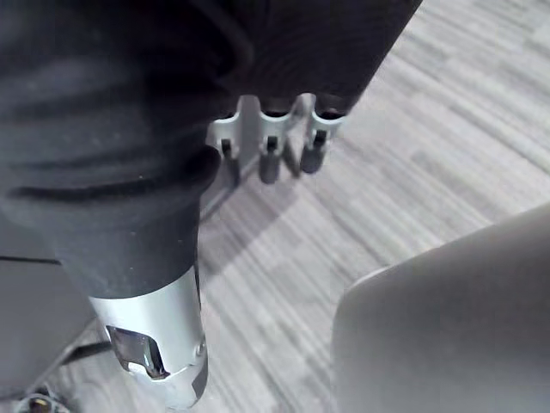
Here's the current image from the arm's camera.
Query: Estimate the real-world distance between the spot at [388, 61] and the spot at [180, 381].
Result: 81.9 cm
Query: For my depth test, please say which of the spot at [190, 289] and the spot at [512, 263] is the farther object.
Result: the spot at [512, 263]
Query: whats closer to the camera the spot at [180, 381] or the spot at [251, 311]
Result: the spot at [180, 381]
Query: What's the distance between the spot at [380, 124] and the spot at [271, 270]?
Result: 45.2 cm
